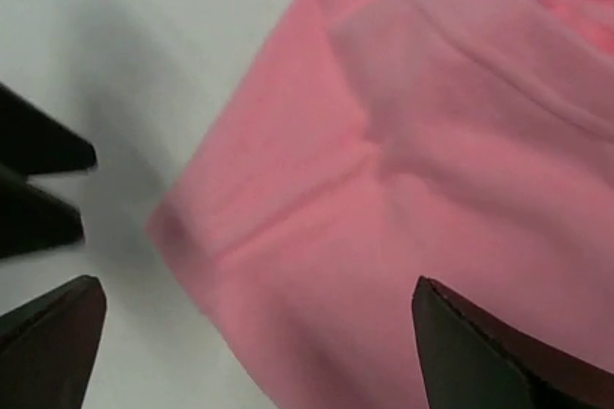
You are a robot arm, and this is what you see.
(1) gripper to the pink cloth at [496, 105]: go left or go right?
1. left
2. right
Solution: 2.
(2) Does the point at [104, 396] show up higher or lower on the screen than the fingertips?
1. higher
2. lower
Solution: 2.
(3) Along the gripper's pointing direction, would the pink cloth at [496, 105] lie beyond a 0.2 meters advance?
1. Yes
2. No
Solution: 2.
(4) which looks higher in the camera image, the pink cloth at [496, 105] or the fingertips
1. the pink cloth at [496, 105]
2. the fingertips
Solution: 1.
